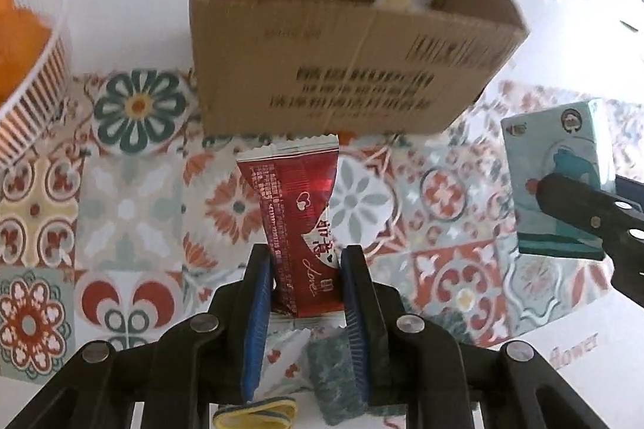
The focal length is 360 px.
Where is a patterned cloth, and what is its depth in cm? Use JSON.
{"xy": [115, 233], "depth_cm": 26.0}
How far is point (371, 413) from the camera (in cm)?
21.1
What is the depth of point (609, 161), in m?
0.12
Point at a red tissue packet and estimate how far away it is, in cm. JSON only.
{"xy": [292, 176], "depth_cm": 11.4}
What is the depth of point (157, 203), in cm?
27.7
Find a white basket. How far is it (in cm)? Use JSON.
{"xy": [22, 118], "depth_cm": 24.0}
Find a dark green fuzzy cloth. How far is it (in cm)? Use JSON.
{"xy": [328, 356], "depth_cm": 22.5}
